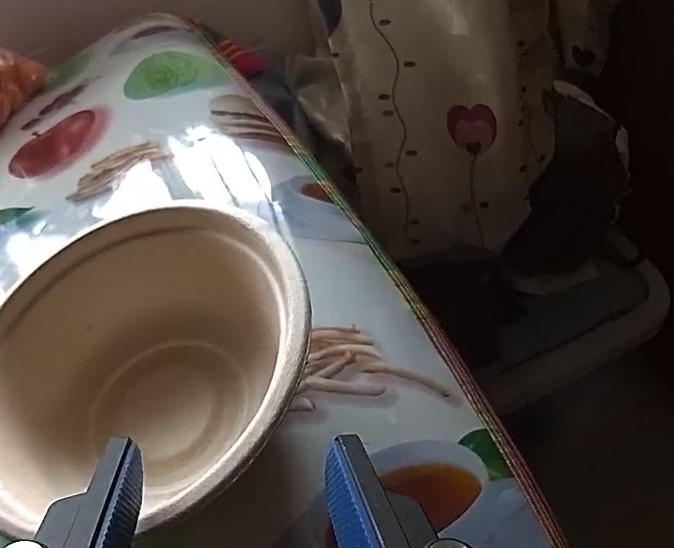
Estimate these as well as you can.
What depth does the camera see the point at column 175, row 362 at (inches)? Answer in JSON.

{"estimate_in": 8.0}

Which object, the point at column 18, row 218 or the point at column 289, row 281, has more distance to the camera? Answer in JSON.

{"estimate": "point at column 18, row 218"}

Work out how far the point at column 18, row 218 is from the point at column 325, row 442. Answer in inches. Answer in JSON.

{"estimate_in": 10.4}

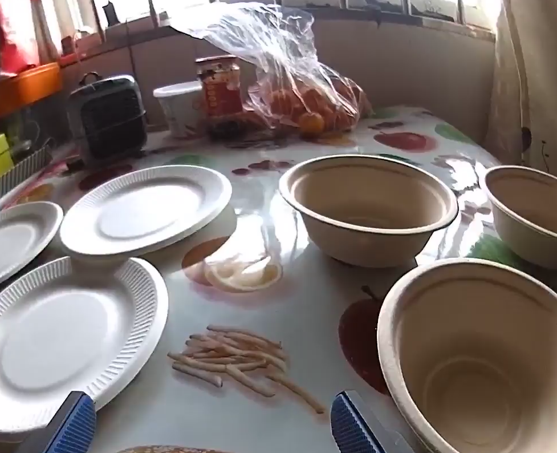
What depth does the camera see the point at column 418, row 134 at (inches)? Answer in JSON.

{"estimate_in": 20.8}

Which object, the point at column 472, row 131 or the point at column 333, row 313, has more distance to the camera? Answer in JSON.

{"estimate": "point at column 472, row 131"}

Work out how far the point at column 333, row 313 is from the point at column 418, row 134. Answer in inches. Answer in JSON.

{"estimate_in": 16.7}

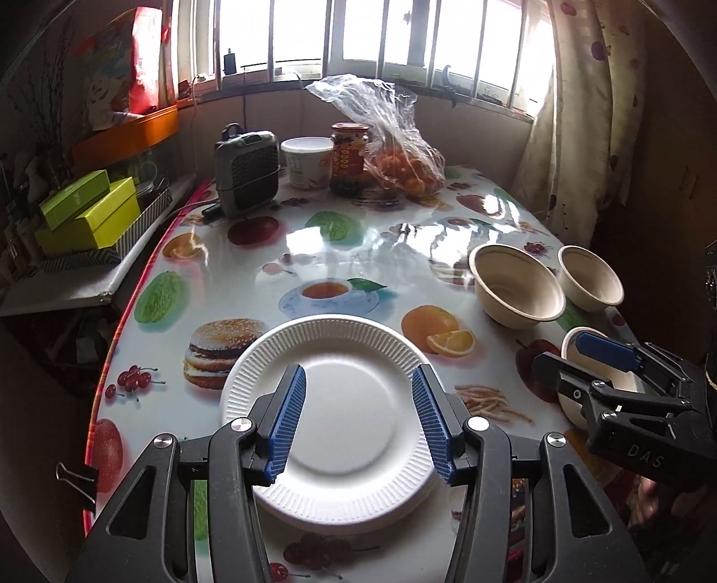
What depth does the camera see the point at column 371, row 140 at (inches)? Answer in JSON.

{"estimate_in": 19.5}

Which object, the point at column 380, row 478 or the point at column 262, row 208, has more distance to the camera? Answer in JSON.

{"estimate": "point at column 262, row 208"}

Work out how far the point at column 354, row 524 is from the point at column 380, row 478. Answer in inches. Answer in JSON.

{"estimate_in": 1.6}

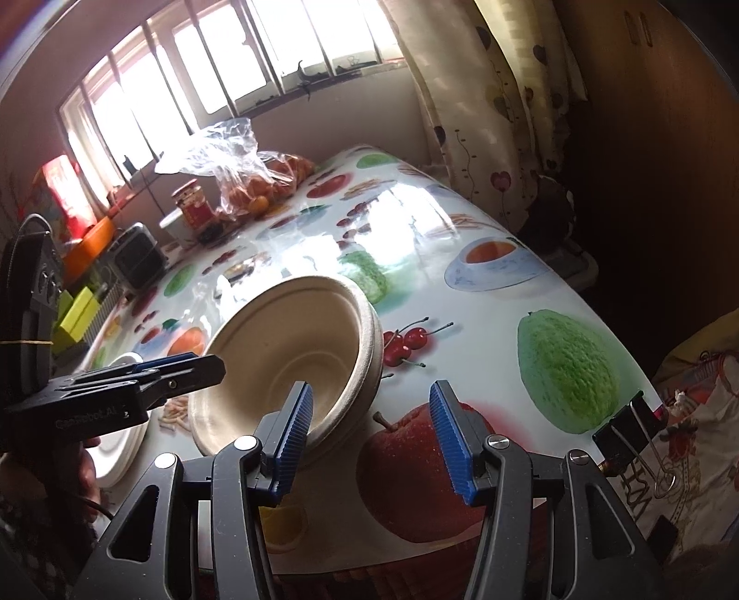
What depth does the camera see the point at column 573, row 392 at (inches)? Answer in JSON.

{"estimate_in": 5.3}

Which object, the point at column 276, row 400 or the point at column 150, row 218, has more distance to the camera? Answer in JSON.

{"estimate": "point at column 150, row 218"}

Work out how far the point at column 573, row 392 is from the point at column 158, row 318. Answer in inches. Answer in JSON.

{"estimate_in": 20.6}

